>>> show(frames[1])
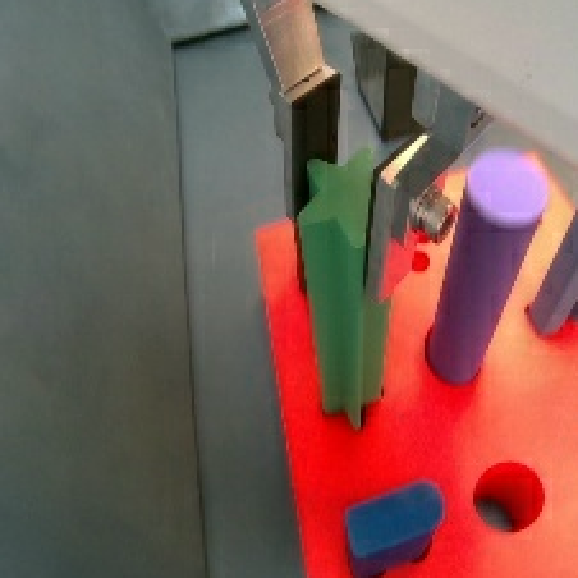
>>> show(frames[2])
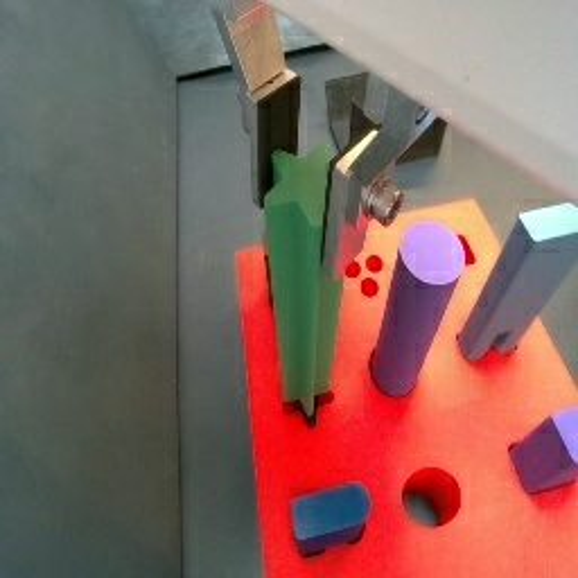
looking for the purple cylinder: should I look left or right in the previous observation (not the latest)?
right
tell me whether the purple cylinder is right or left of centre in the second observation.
right
